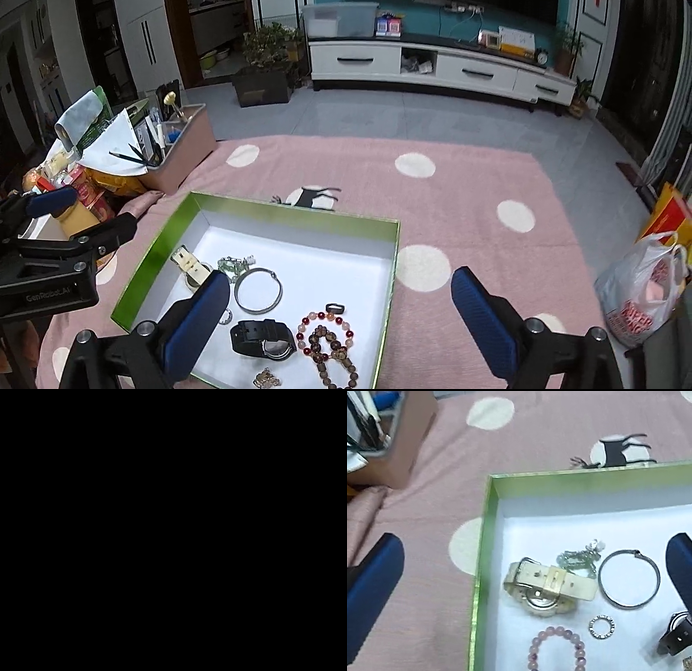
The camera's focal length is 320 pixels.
Judging by depth only, is pixel column 661, row 505 nearer to the viewer than the green box @ column 639, row 470?
no
i need the depth for the cream watch @ column 552, row 582
In centimeters, please.
25
the depth at pixel column 642, row 649 (centimeters)?
26
Depth estimate for pixel column 631, row 595, please. In centimeters, please.
29
